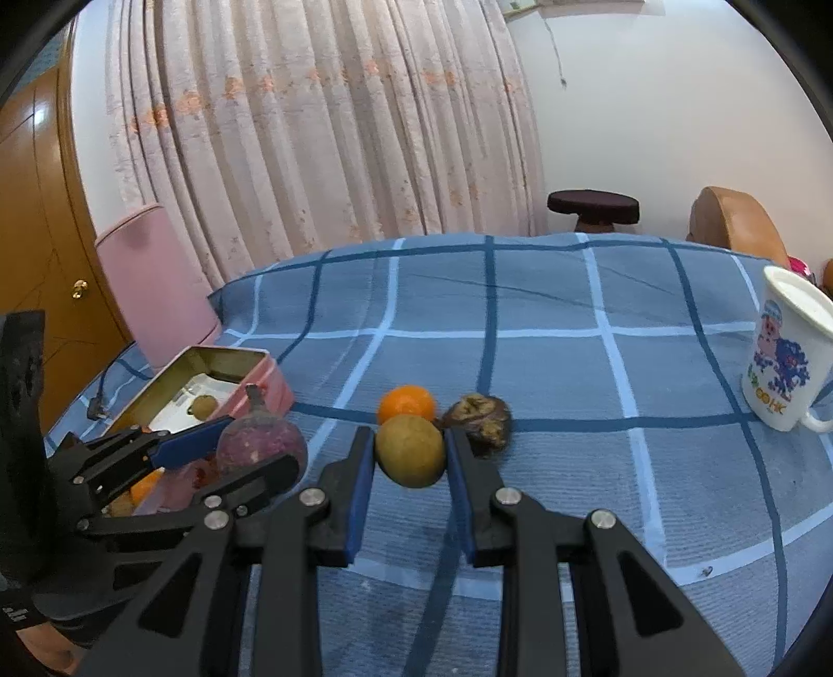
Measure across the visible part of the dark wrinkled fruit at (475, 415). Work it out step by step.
Real span: about 3.7 cm
Opposite edges: (458, 401), (508, 442)
Span in the image = sqrt((508 - 458)^2 + (442 - 401)^2) = 65 px
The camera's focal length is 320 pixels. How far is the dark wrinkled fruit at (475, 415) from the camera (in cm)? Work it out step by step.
Distance = focal length * real span / span in the image = 320 * 3.7 / 65 = 18.2 cm
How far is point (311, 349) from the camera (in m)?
0.32
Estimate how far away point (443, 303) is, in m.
0.31
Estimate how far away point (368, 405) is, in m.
0.23
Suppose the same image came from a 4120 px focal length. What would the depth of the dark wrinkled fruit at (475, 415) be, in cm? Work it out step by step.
Distance = focal length * real span / span in the image = 4120 * 3.7 / 65 = 234.5 cm
